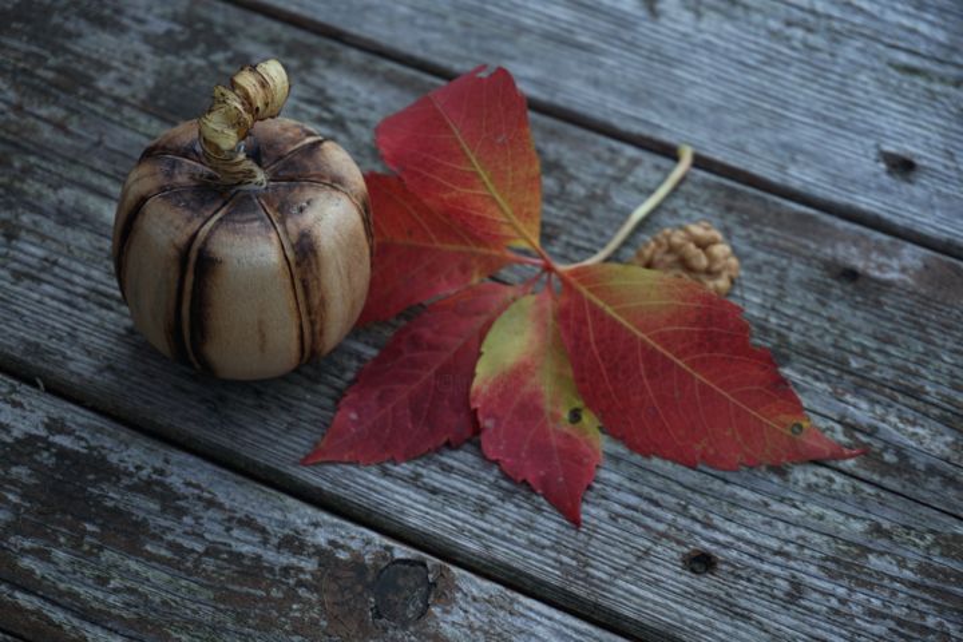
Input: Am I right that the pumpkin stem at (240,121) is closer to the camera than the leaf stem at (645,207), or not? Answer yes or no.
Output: Yes
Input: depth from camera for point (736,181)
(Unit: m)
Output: 0.403 m
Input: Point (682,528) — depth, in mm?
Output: 341 mm
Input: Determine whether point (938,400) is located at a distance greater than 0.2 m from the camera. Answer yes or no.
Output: Yes
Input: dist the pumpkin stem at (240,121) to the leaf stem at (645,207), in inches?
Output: 4.9 in
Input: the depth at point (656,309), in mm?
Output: 336 mm
